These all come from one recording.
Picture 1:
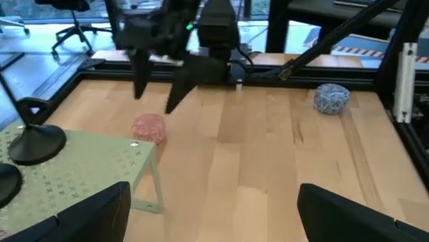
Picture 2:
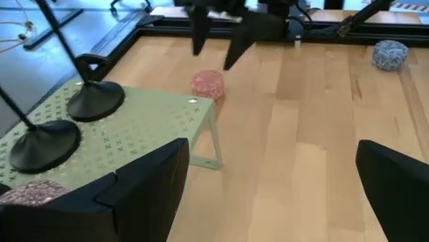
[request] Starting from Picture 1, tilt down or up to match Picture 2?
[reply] down
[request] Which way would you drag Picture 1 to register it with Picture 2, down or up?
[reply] up
